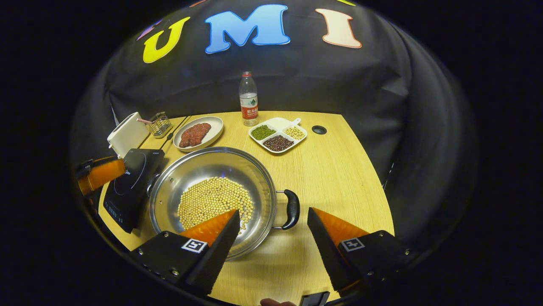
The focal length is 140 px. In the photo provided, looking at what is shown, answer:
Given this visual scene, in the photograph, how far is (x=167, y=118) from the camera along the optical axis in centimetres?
49.4

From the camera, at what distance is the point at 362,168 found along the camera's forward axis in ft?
1.064

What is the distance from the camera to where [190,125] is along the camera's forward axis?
499 millimetres

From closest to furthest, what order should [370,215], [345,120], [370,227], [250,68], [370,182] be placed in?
1. [370,227]
2. [370,215]
3. [370,182]
4. [250,68]
5. [345,120]

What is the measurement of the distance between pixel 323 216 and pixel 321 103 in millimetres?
556

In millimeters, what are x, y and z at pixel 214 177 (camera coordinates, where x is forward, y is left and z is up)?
(317, 144, -59)

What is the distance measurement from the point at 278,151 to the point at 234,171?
0.437ft

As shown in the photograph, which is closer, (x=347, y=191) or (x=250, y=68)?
(x=347, y=191)

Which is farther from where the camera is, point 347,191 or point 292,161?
point 292,161

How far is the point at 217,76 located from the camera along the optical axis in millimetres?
464

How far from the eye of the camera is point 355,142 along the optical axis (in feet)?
1.333

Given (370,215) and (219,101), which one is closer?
(370,215)

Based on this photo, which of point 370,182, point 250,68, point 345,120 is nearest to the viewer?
point 370,182

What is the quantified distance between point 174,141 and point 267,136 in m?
0.352

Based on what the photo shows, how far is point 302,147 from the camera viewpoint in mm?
398

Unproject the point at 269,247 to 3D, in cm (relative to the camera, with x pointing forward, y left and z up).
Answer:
(19.9, 0.6, -19.1)

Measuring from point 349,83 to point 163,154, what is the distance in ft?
2.539

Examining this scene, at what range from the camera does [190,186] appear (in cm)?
28.9

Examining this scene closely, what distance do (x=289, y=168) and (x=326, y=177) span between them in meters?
0.098

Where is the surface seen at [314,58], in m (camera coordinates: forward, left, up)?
(0.382, -0.162, 0.428)

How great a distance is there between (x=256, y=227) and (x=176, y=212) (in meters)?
0.189

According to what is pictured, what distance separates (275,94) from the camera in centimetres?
52.4

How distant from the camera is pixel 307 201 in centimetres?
27.0
